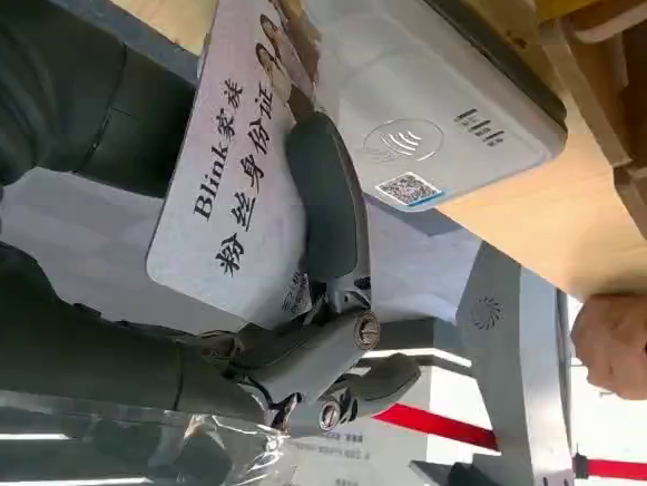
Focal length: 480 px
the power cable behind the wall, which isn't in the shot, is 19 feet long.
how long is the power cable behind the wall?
19 feet

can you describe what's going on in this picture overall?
a dark grey robotic hand is holding a printed card with chinese text and the word blink on it, right by a white device with a contactless symbol and a qr code. there's a light wood surface beside the device, and a red strap and part of a person's hand show up in the background. the whole view looks turned on its side.

Can you tell how far the point at (x=420, y=95) is from the camera in mm?
163 mm

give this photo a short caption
robot hand holding a card near a white device

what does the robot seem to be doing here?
it seems to be holding a card up to a white card reader or similar device.

From the viewpoint of this shot, is the spot at (x=613, y=255) under 560 mm away?
Yes

